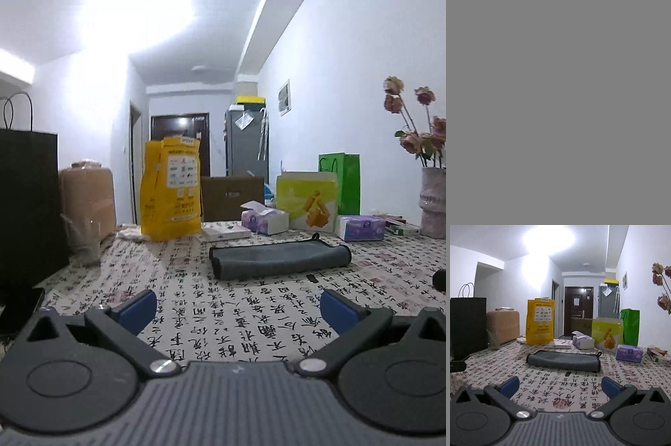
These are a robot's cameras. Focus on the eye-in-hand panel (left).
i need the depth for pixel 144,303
approx. 12 cm
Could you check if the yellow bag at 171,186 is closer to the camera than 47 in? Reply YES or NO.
YES
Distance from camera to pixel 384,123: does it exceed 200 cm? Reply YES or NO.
NO
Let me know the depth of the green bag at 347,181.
approx. 81 cm
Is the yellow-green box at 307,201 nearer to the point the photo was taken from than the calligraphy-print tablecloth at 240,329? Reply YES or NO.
NO
